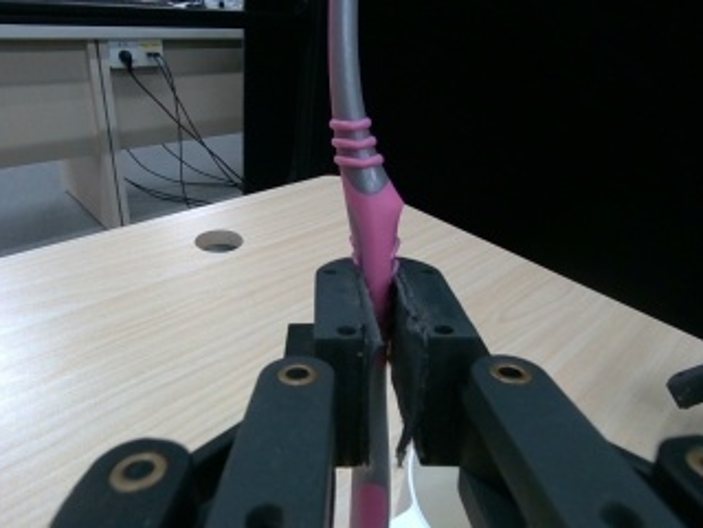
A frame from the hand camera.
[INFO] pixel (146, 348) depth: 35 cm.
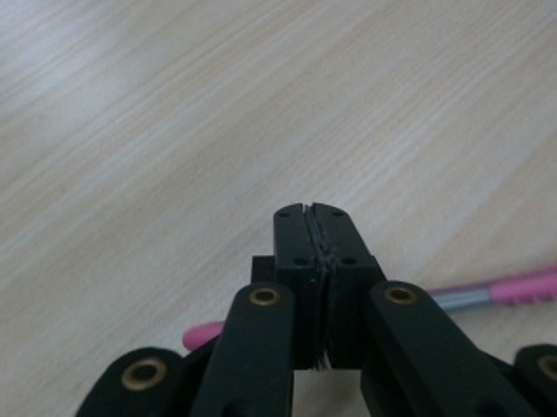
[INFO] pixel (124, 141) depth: 14 cm.
